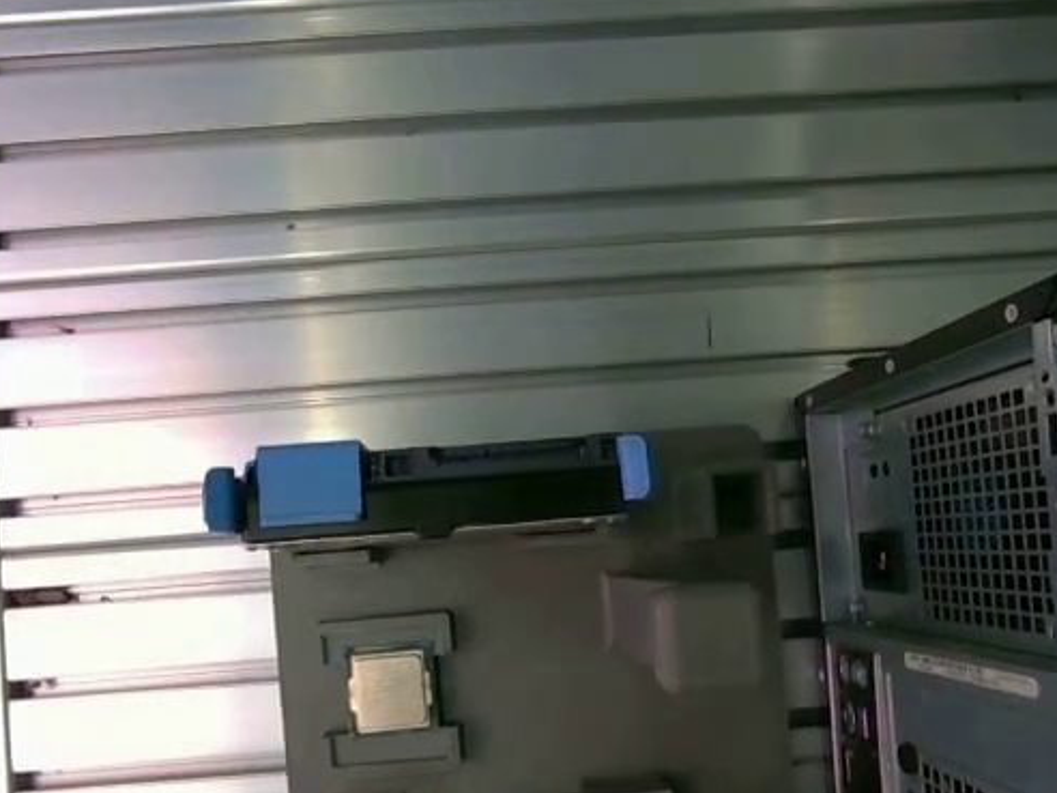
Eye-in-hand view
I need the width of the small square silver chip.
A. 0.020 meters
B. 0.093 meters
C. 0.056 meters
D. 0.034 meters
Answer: D.
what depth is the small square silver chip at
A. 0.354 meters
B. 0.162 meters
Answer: A.
